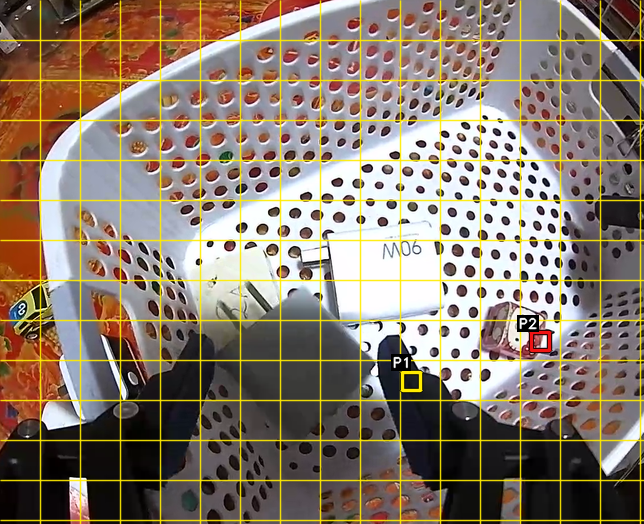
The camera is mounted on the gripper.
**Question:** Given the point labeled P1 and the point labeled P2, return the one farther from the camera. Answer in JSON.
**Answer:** {"result": "point labeled P2"}

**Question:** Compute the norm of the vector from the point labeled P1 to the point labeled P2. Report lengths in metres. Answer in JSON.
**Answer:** {"result_m": 0.140}

